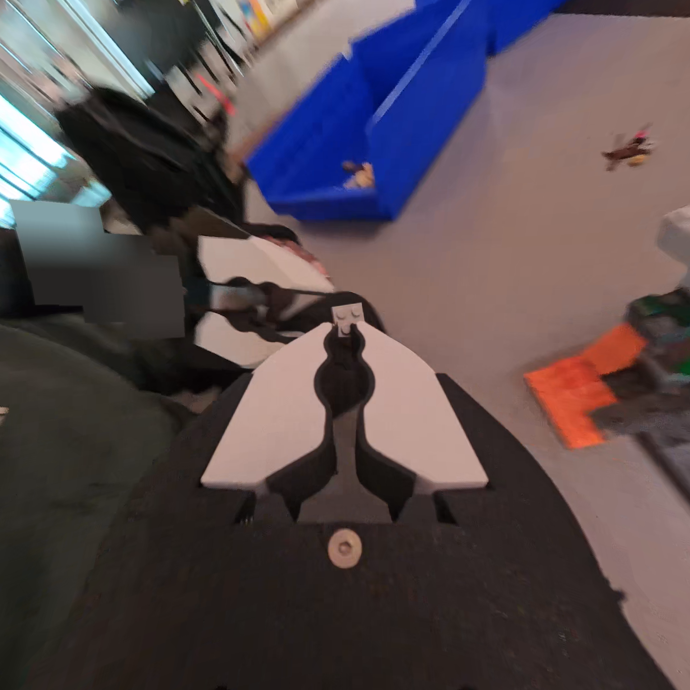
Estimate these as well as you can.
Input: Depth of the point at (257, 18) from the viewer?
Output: Approx. 2.129 metres.
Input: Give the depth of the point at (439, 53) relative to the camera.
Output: Approx. 0.295 metres.
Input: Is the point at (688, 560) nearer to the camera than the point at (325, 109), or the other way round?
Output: The point at (688, 560).
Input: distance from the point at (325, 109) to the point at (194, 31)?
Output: Approx. 5.528 metres.
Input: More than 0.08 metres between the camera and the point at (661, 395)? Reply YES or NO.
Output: YES.
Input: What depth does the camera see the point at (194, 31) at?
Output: Approx. 3.884 metres.
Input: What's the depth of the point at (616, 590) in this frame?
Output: Approx. 0.126 metres.
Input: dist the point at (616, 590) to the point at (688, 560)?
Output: Approx. 0.031 metres.
